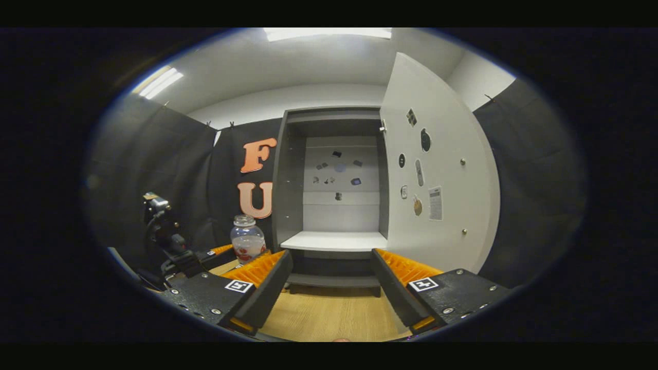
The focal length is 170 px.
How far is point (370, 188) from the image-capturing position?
0.775m

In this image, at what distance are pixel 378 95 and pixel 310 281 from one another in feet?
5.832

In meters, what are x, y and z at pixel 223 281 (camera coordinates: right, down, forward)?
(-0.063, 0.062, 0.067)

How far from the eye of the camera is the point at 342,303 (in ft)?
1.619

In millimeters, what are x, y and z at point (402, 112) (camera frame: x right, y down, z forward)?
(158, -190, 295)

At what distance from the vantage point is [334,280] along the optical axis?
0.557m

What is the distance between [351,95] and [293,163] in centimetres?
121.4

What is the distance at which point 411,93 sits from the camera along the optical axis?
225 millimetres

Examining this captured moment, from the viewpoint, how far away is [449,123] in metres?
0.143

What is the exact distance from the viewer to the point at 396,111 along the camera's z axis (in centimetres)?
33.5

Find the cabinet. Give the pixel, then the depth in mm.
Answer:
(288,180), 602 mm

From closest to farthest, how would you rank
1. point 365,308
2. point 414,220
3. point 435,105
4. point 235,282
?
point 235,282 < point 435,105 < point 414,220 < point 365,308

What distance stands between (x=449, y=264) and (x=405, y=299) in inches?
5.22

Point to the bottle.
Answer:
(247, 239)

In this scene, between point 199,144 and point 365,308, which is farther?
point 199,144

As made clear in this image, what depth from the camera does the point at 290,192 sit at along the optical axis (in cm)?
62.5

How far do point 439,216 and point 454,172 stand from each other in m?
0.072

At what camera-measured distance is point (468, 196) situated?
123 mm

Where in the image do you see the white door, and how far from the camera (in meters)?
[437,154], 0.185 meters

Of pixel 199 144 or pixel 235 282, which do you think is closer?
pixel 235 282
